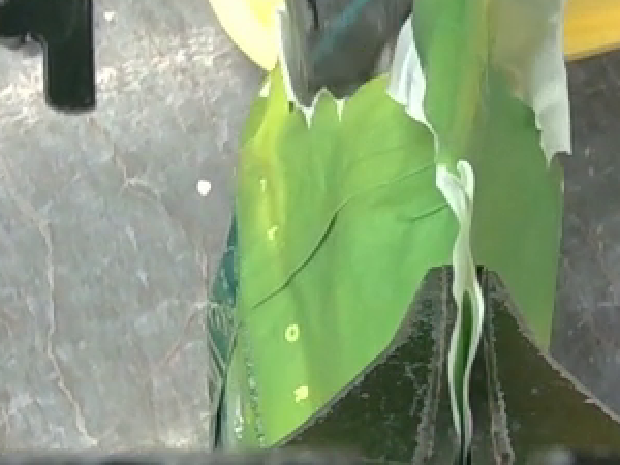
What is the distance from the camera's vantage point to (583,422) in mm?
83

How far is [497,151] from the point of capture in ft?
0.539

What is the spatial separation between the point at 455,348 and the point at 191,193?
35.6cm

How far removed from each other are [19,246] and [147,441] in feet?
0.364

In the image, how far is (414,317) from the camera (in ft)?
0.397

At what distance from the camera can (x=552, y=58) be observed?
18.2cm

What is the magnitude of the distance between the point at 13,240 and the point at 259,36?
0.170m

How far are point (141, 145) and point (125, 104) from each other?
22 mm

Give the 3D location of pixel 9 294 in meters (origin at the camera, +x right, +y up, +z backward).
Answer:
(-0.138, -0.029, -0.456)

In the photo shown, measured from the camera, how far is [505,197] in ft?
0.539

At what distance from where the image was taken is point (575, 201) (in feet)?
1.453

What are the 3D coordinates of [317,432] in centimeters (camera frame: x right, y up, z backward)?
(0.1, -1.9, -8.6)

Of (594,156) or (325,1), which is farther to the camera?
(594,156)

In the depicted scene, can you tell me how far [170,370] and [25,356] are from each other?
6.7cm

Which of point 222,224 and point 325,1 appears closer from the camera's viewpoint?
point 325,1

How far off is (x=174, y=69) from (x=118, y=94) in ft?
0.096

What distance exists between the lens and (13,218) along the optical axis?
1.505 feet

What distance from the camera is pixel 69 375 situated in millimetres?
451

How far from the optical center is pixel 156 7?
462 millimetres

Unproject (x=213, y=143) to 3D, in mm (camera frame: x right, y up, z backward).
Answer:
(-45, 44, -455)
